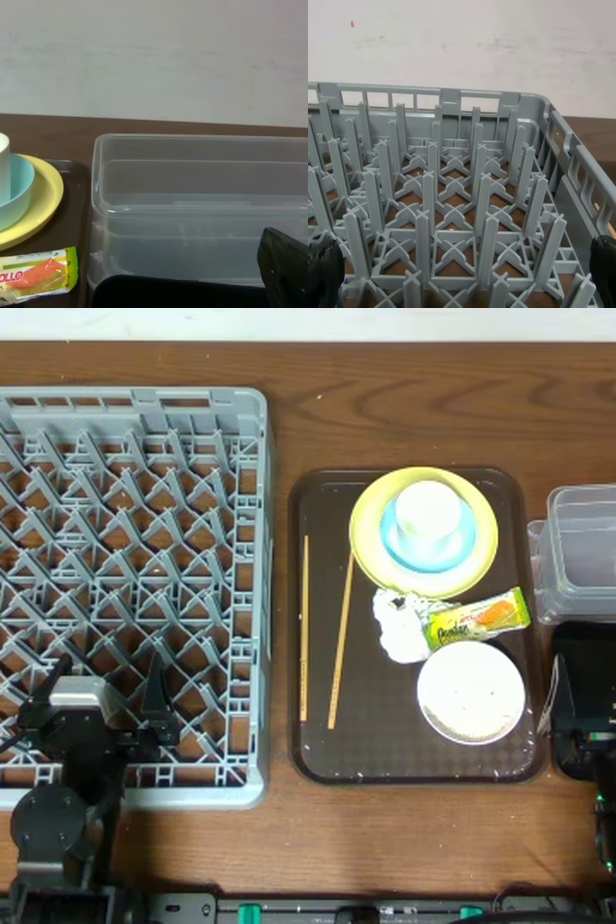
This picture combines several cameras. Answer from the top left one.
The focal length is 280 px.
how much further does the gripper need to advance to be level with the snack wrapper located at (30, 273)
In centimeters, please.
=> The snack wrapper located at (30, 273): 11.9 centimeters.
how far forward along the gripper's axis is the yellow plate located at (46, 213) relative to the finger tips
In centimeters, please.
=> Estimated 19.3 centimeters.
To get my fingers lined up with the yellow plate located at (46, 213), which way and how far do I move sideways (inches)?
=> For the yellow plate located at (46, 213): 3.3 inches left.
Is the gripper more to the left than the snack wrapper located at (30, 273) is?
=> No.
